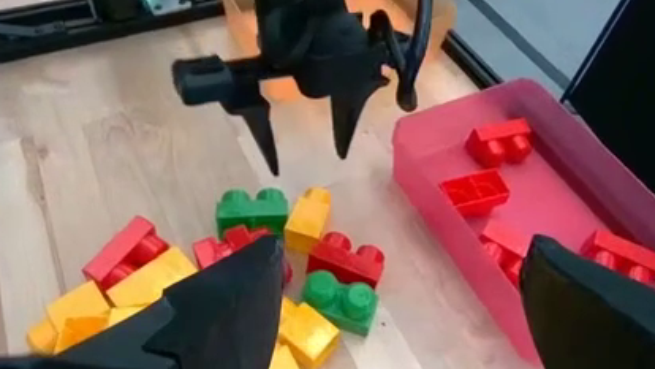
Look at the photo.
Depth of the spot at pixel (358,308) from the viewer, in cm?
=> ~40.5 centimetres.
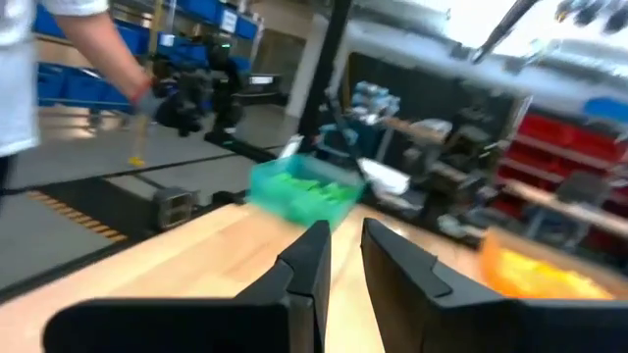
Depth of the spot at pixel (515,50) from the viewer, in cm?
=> ~411.9 centimetres.
